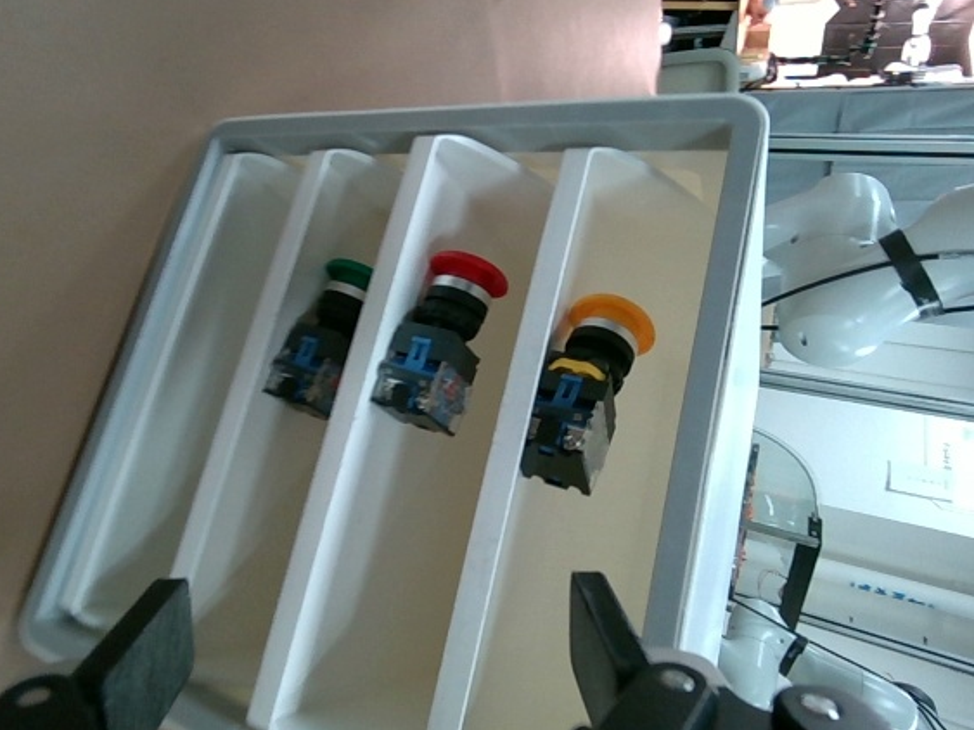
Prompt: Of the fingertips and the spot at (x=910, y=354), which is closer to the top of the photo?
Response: The spot at (x=910, y=354) is closer to the top edge than the fingertips.

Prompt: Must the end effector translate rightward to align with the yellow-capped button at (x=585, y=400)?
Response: yes

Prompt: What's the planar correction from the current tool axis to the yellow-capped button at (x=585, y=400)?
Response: Move the gripper 71 mm right and 31 mm up.

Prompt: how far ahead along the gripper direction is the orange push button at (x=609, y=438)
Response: Roughly 107 mm ahead of the tips.

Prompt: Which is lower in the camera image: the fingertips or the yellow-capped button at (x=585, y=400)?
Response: In the camera image, the fingertips appear lower than the yellow-capped button at (x=585, y=400).

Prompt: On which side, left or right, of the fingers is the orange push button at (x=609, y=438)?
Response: Confirmed: right.

